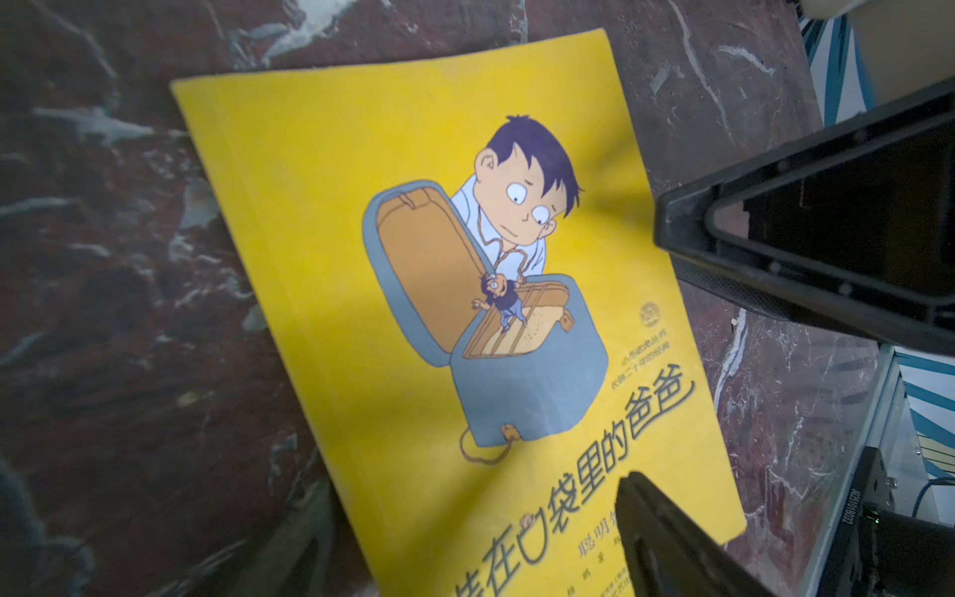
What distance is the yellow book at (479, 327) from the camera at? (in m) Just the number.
0.118

